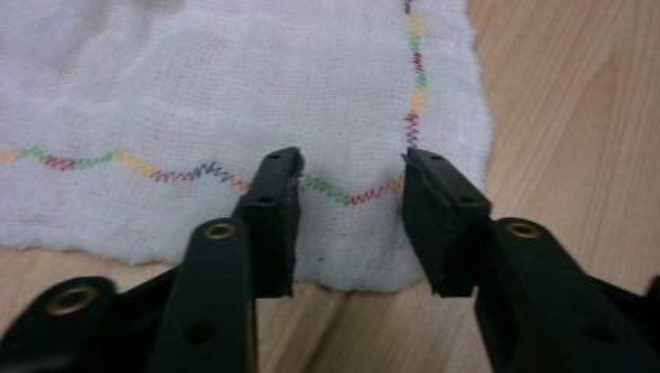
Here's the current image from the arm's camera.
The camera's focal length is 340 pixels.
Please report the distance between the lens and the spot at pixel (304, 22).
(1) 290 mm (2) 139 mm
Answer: (2)
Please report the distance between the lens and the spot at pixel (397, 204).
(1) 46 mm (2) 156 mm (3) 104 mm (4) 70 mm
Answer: (3)
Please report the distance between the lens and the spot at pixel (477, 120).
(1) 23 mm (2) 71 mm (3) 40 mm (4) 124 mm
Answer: (4)
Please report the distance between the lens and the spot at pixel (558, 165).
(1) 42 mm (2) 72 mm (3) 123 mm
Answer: (3)
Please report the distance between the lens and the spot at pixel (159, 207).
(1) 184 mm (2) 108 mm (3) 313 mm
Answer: (2)
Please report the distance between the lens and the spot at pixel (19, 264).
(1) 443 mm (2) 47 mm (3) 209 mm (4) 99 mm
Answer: (4)
